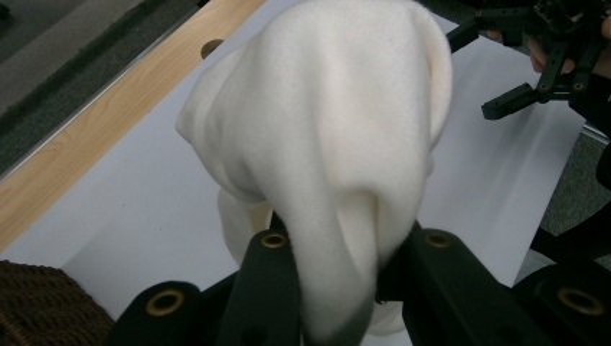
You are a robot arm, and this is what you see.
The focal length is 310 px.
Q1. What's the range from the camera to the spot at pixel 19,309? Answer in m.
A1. about 0.247m

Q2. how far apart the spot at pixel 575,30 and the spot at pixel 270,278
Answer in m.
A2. about 0.331m

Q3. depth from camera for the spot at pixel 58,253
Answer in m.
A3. about 0.361m

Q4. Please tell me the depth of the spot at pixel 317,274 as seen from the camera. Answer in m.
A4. about 0.065m

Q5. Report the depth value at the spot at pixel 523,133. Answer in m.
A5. about 0.416m

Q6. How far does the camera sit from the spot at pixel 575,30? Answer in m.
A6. about 0.257m

